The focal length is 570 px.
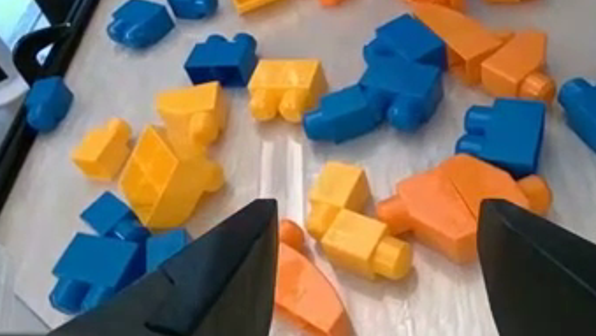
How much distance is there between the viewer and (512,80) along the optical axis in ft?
1.48

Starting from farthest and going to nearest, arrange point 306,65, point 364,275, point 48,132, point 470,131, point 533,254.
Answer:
point 48,132
point 306,65
point 470,131
point 364,275
point 533,254

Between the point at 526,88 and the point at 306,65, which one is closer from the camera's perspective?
the point at 526,88

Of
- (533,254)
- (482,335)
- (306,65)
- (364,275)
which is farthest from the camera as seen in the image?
(306,65)

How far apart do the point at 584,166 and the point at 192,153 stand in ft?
1.02

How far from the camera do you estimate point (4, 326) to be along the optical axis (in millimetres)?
299

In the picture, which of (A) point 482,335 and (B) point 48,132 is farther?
(B) point 48,132

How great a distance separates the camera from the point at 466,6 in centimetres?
57.0

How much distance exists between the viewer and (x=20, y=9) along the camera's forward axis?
2754 millimetres

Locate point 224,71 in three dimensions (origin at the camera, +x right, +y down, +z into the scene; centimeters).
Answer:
(-7.4, -9.8, 57.1)

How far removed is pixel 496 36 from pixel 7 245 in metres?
0.48

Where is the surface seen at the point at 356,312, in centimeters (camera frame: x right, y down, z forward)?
(4.0, 9.8, 39.6)

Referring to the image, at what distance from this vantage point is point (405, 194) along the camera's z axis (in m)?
0.41

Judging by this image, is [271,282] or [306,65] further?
[306,65]

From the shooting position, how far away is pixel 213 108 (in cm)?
52.8

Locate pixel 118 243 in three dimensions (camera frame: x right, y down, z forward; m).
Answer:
(-0.139, 0.058, 0.449)

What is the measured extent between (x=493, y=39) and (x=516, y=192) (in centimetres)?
16.8

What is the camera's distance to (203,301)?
2.65 inches

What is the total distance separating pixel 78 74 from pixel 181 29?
135 millimetres

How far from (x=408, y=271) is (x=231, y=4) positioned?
43.4 centimetres

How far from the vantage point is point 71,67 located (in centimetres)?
69.3

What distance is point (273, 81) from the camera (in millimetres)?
526

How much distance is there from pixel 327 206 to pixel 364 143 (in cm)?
9.5
